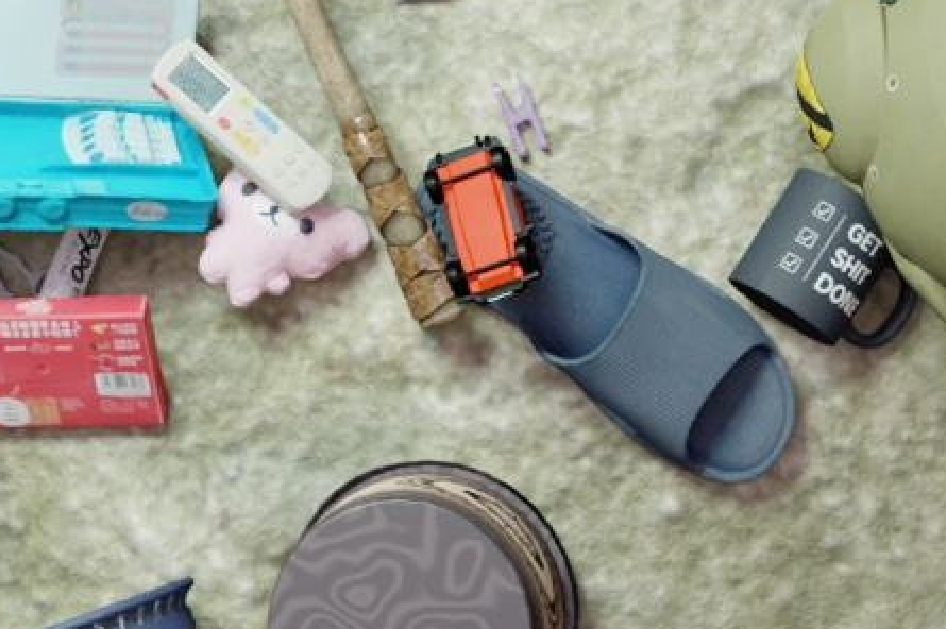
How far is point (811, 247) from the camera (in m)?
1.093
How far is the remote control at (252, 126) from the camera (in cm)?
115.2
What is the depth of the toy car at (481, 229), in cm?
111.5
